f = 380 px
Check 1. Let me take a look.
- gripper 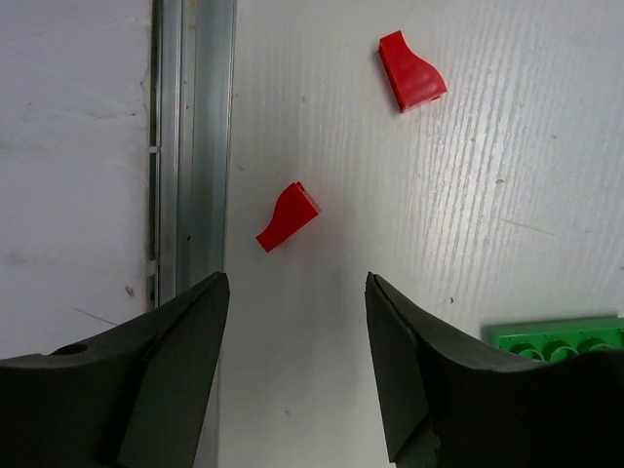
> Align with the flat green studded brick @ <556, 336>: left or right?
right
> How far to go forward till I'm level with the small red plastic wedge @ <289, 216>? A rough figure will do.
4 centimeters
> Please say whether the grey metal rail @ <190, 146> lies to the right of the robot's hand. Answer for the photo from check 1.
no
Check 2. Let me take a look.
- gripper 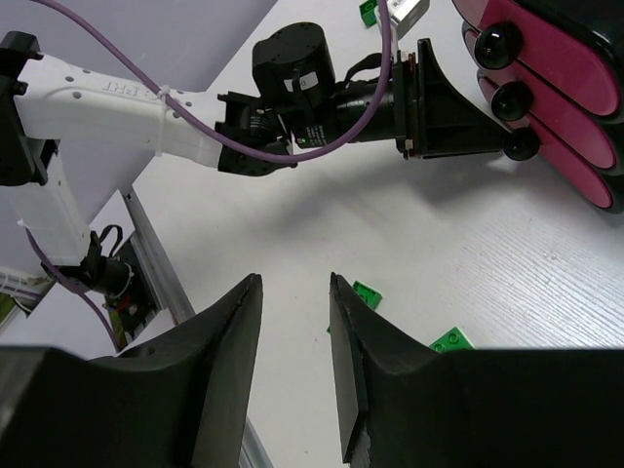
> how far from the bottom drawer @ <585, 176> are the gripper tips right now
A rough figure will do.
27 centimeters
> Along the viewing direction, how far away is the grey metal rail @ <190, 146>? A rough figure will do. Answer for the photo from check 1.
20 centimeters
